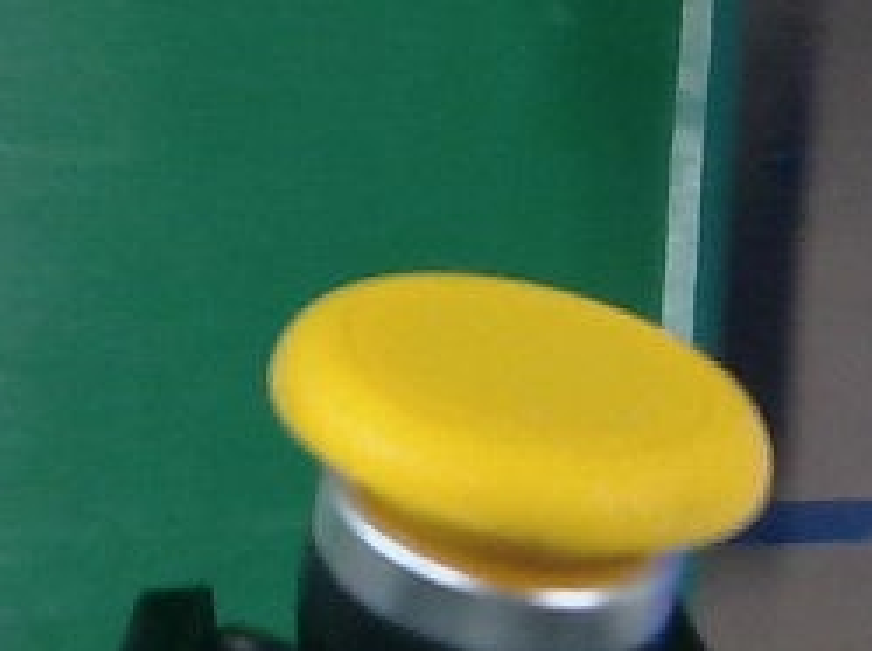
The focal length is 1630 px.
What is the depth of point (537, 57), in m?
0.25
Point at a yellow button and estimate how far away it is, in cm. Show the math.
Position in the image: (527, 432)
Endpoints: (282, 343), (751, 519)
Span in pixels = √((751 - 282)² + (519 - 343)²) = 501 px
True span ≈ 4.0 cm
Depth = focal length · true span / span in pixels = 1630 · 4.0 / 501 = 13.0 cm
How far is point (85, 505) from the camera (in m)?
0.26
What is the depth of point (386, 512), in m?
0.13
